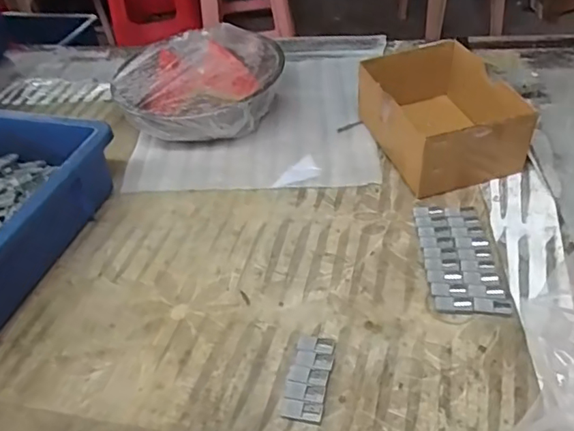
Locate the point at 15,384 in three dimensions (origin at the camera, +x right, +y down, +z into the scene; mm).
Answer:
(-220, 137, 433)

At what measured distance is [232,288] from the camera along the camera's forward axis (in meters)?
0.478

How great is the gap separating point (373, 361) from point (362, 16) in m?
2.479

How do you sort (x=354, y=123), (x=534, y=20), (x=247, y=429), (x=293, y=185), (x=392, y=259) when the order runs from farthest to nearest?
(x=534, y=20), (x=354, y=123), (x=293, y=185), (x=392, y=259), (x=247, y=429)

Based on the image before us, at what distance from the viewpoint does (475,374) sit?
389mm

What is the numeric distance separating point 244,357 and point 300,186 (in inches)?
8.26

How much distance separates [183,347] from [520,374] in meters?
0.258

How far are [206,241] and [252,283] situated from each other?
76 mm

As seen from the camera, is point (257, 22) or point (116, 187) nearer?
point (116, 187)

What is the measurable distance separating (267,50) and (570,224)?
395mm

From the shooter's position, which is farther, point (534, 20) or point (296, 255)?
point (534, 20)

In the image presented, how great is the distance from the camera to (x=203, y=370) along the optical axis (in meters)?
0.419

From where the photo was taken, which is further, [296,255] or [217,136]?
[217,136]

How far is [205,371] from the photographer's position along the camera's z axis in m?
0.419

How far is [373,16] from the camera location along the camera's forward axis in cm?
258.1

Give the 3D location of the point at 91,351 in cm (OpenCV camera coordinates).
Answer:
(-16.3, 11.4, 44.6)

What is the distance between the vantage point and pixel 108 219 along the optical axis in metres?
0.568

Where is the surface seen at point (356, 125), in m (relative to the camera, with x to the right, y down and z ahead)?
(0.082, -0.106, 0.633)

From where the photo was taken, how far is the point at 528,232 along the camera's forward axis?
1.589 feet

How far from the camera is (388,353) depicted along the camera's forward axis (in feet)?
1.346

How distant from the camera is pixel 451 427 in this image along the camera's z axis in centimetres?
36.2

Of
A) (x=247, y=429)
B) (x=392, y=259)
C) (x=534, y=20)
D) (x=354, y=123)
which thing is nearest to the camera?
(x=247, y=429)

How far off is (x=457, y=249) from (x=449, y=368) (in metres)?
0.117
